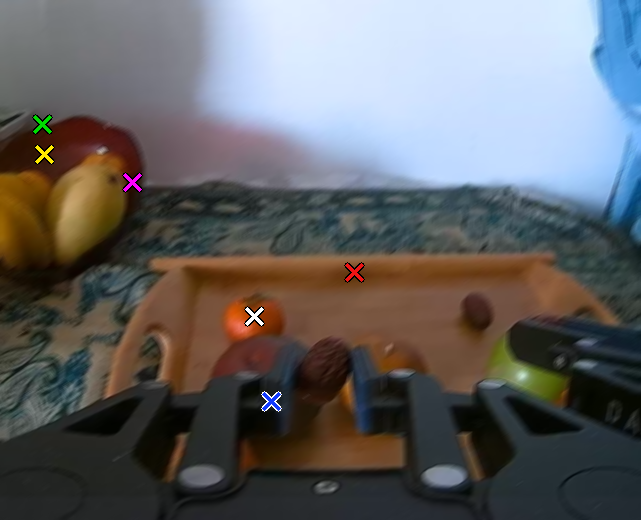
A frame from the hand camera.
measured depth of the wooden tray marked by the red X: 35.1 centimeters
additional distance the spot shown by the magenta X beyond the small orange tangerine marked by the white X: 13.7 centimeters
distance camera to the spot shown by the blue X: 10.0 centimeters
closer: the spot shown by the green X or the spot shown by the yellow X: the spot shown by the yellow X
